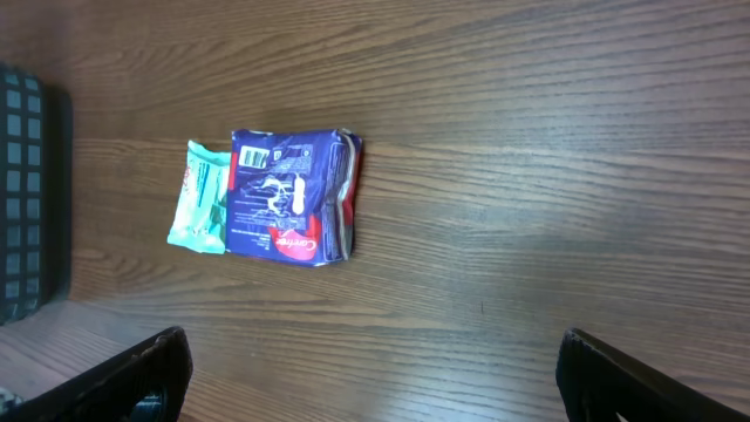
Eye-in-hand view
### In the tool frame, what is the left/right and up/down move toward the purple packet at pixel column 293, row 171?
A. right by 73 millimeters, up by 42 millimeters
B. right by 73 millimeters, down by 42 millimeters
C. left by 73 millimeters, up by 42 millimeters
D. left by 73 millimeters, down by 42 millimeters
D

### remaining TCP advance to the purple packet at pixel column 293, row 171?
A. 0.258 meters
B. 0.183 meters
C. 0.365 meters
A

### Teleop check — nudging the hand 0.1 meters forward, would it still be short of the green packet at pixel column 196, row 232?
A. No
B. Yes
B

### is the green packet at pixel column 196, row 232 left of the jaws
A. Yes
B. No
A

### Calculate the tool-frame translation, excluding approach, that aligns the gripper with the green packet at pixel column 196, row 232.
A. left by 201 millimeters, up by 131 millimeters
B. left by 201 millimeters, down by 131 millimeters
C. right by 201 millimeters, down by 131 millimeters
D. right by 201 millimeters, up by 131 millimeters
B

